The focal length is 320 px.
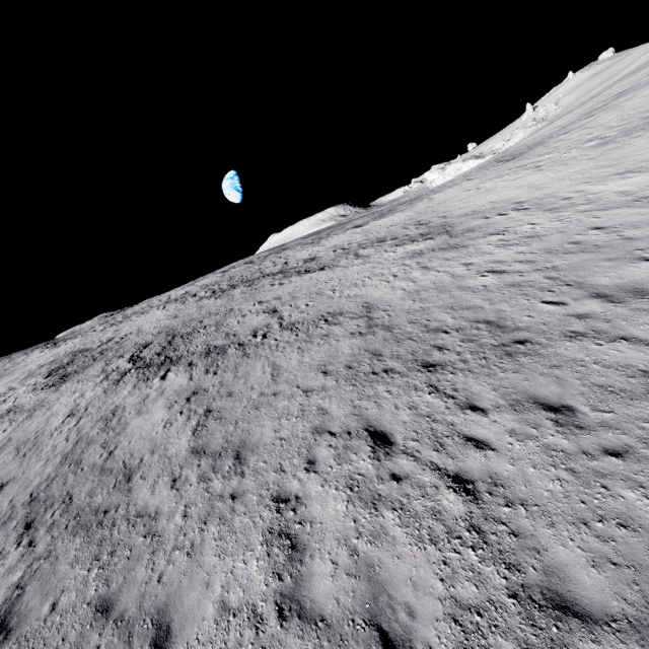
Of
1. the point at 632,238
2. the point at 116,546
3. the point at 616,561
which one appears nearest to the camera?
the point at 616,561

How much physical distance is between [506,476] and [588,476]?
1.36 m

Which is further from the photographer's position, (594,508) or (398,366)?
(398,366)

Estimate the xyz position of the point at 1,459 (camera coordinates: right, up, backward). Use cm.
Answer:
(-1444, -605, -1451)

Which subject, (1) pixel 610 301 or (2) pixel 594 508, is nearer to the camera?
(2) pixel 594 508

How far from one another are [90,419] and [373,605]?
51.1 ft

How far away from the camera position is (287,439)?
31.2 ft

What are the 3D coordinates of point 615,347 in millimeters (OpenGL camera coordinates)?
(7589, -596, -8477)

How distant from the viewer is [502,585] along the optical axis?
5.04 meters

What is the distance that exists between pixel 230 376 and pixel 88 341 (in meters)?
40.9

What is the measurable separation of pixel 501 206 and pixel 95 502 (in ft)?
87.7

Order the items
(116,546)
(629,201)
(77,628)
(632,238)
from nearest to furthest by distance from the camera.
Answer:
(77,628), (116,546), (632,238), (629,201)

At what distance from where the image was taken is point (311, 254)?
3794cm

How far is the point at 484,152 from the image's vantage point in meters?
72.7

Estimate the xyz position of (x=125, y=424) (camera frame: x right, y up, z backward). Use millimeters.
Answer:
(-8415, -4218, -13703)

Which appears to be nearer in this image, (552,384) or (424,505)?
(424,505)

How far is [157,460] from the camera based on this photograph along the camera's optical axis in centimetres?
1062

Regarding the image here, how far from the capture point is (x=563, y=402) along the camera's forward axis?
757 centimetres

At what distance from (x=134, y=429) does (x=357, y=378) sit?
30.5 feet

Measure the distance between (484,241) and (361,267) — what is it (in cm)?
804

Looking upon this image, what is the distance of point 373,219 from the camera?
46.2m

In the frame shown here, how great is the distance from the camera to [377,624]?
5.10 metres

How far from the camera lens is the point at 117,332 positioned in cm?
3959
